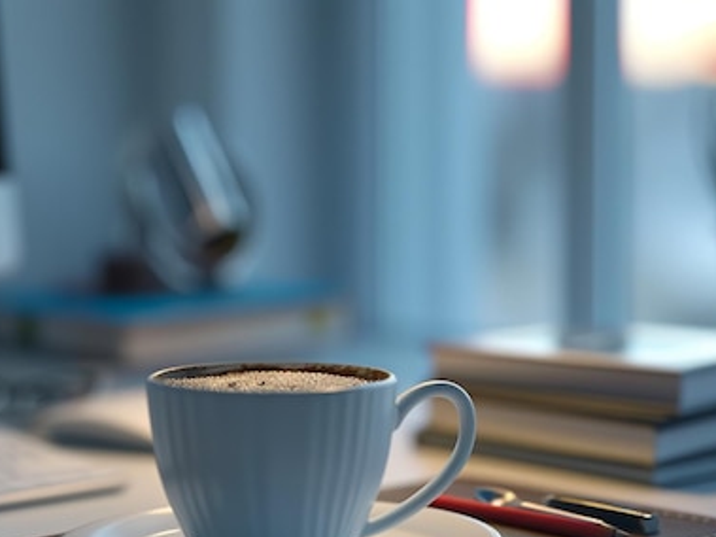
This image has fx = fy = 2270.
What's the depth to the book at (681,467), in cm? approx. 102.4 centimeters
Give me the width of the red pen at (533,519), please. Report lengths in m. approx. 0.008 meters
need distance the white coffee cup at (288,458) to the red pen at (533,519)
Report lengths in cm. approx. 14.4 centimeters
